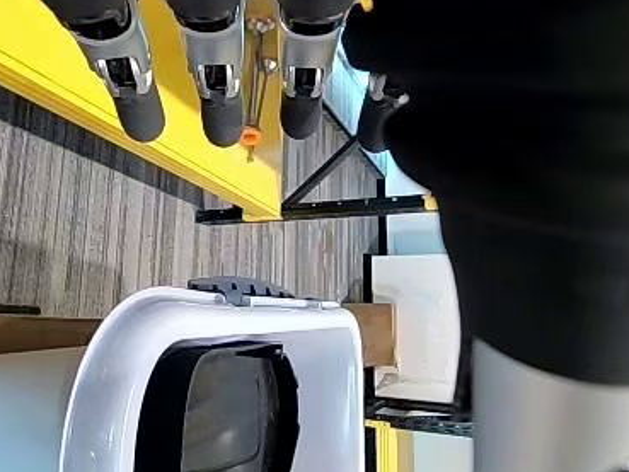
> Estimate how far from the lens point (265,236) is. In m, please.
1.34 m from the camera.
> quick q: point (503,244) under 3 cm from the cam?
no
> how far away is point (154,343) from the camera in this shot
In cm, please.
Approximately 22 cm.
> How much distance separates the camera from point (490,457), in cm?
It's roughly 8 cm from the lens.
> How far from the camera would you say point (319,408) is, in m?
I'd say 0.55 m.
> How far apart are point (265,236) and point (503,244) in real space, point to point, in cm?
Somewhere around 128 cm.
